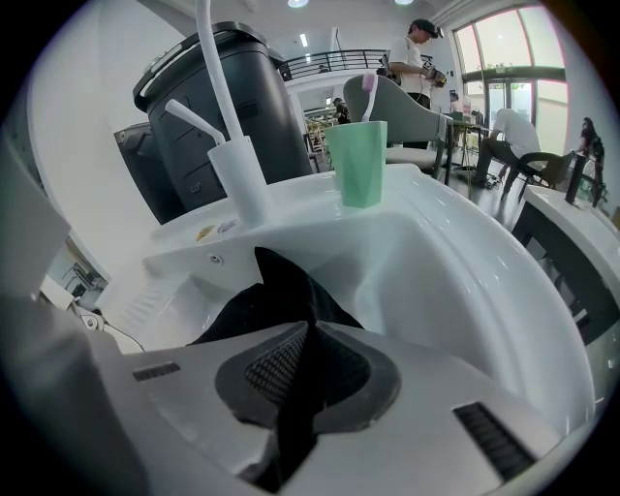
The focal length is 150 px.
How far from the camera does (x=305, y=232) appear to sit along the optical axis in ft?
0.584

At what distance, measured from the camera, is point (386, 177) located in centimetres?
20.3

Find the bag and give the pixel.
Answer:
(261, 296)

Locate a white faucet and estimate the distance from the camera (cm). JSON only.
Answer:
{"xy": [232, 145], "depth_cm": 13.0}

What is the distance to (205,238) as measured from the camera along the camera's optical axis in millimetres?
217

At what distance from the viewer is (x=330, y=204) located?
19.2 cm

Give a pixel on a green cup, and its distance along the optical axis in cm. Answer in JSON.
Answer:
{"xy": [358, 160], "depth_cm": 12.9}

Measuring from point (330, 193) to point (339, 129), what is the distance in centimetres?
10.4

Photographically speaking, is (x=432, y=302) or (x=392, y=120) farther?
(x=392, y=120)

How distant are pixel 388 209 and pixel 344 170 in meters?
0.069

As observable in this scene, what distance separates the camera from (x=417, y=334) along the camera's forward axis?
11.5 centimetres

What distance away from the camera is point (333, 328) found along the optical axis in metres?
0.095

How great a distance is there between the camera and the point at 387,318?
174 millimetres

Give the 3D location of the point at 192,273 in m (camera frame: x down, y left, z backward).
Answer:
(0.052, 0.244, -0.244)

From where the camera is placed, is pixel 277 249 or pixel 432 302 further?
pixel 277 249

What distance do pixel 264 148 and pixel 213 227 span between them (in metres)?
0.317

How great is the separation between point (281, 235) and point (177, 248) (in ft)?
0.749

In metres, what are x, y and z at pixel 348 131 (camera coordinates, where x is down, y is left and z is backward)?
(-0.107, -0.032, -0.111)

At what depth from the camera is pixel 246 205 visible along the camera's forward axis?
17.6cm
